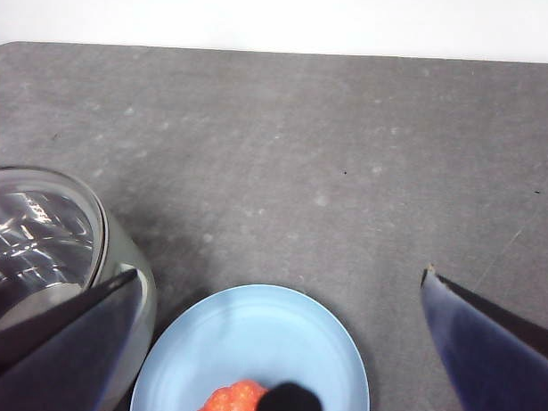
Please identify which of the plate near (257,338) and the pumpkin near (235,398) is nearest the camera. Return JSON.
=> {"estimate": "pumpkin"}
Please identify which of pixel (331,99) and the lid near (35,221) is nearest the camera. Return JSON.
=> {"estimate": "lid near (35,221)"}
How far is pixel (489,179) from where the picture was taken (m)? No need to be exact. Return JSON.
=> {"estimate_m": 0.49}
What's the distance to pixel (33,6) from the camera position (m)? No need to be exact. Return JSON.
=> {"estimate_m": 0.80}
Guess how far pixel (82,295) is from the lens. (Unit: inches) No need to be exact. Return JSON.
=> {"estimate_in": 4}
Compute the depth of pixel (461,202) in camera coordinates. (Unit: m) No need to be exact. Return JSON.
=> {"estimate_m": 0.47}
